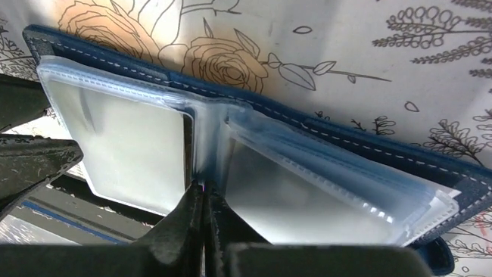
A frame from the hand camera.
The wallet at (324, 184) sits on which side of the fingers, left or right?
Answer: Right.
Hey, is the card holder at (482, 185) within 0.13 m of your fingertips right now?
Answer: yes
